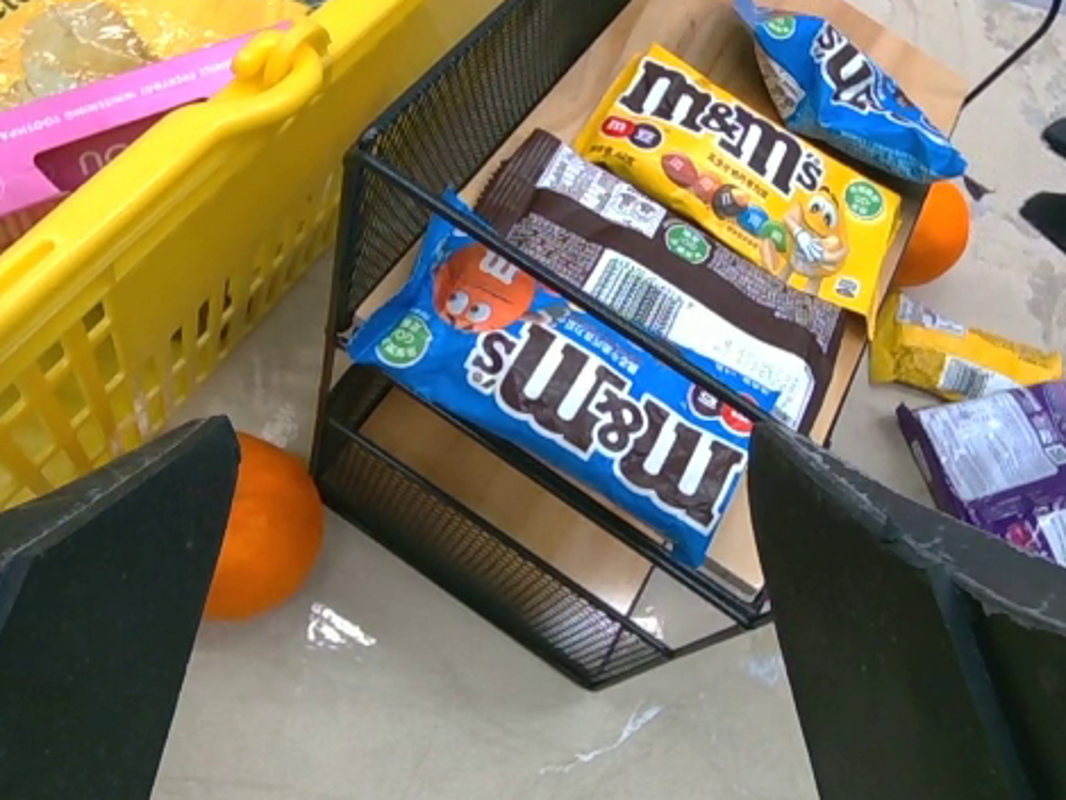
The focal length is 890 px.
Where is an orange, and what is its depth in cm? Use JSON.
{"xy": [273, 532], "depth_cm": 33.5}
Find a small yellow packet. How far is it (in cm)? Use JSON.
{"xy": [923, 351], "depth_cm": 52.8}
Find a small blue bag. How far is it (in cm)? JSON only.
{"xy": [833, 94], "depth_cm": 34.9}
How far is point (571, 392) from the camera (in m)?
0.25
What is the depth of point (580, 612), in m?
0.34
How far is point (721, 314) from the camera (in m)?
0.29
